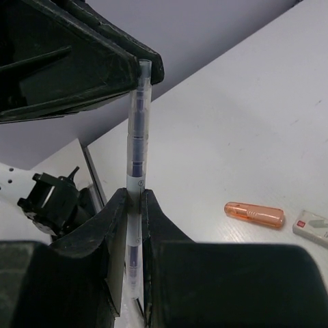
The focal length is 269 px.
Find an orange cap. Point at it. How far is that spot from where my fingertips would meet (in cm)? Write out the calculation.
Where the fingertips would meet: at (134, 196), depth ≈ 14.9 cm
Orange cap: at (254, 214), depth ≈ 38.8 cm
Ahead = object depth - fingertip depth = 38.8 - 14.9 = 23.9 cm
Right of the fingertips ≈ 16.5 cm
Down from the fingertips ≈ 5.8 cm
Total distance = sqrt(ahead^2 + right^2 + down^2) = sqrt(23.9^2 + 16.5^2 + 5.8^2) = 29.6 cm
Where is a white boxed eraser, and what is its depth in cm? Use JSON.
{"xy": [319, 226], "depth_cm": 33.9}
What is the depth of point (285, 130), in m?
0.466
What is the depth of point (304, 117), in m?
0.466
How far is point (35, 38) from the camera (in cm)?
12.7
